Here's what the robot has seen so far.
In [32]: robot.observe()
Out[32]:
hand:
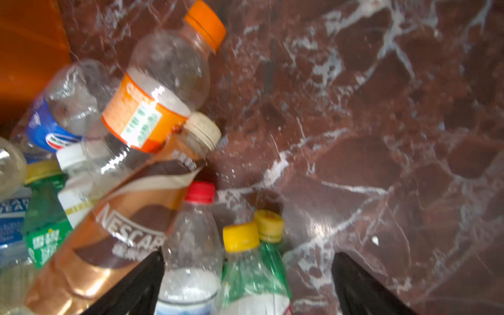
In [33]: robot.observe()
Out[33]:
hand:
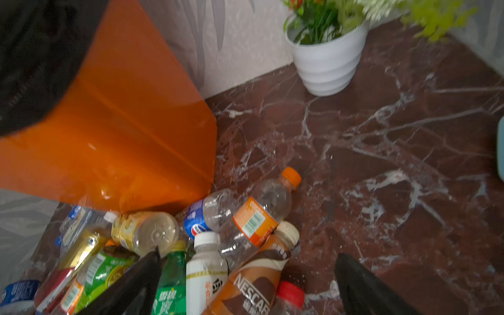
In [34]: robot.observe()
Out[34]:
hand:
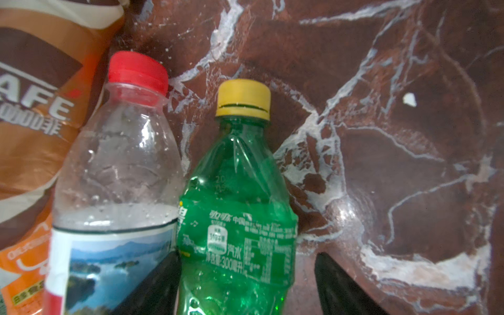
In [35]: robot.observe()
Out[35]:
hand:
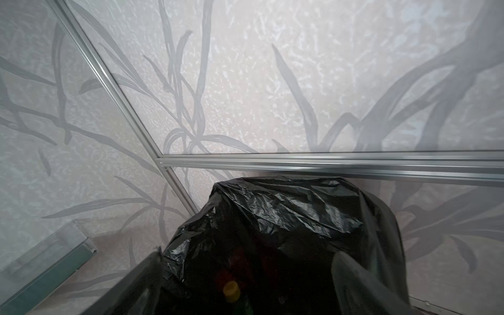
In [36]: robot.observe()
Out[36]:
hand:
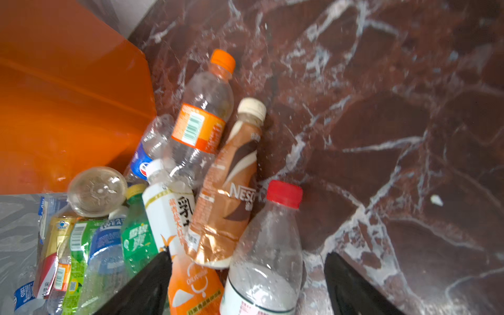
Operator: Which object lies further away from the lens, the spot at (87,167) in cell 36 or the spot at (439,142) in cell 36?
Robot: The spot at (87,167) in cell 36
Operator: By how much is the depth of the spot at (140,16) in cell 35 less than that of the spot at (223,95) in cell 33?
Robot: 12.8 cm
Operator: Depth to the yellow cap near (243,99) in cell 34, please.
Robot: About 8.9 cm
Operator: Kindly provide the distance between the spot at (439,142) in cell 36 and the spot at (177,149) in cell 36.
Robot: About 24.1 cm
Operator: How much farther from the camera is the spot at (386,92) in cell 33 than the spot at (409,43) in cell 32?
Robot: 16.7 cm
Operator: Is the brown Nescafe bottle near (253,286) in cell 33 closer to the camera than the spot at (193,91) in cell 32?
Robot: No
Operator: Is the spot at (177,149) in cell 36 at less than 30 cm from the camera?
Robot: Yes
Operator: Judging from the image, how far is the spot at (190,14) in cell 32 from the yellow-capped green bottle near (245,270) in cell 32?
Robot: About 19.1 cm
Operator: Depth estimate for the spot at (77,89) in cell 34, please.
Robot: About 9.7 cm
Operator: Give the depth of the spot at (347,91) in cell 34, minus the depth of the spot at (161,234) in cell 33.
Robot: -17.3 cm
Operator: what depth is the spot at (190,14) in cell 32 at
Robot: About 13.0 cm
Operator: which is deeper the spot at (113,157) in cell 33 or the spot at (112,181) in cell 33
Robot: The spot at (112,181) in cell 33
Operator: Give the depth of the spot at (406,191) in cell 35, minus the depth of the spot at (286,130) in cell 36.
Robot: 11.3 cm
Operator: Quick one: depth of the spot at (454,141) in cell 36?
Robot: About 13.6 cm
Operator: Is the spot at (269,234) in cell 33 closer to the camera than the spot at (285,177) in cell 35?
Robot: Yes
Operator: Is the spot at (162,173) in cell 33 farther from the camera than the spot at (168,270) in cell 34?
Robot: Yes
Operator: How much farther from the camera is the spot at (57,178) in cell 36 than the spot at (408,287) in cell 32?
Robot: 12.7 cm
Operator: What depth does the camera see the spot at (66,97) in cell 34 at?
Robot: About 9.3 cm
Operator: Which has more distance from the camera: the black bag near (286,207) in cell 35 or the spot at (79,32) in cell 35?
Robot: The spot at (79,32) in cell 35
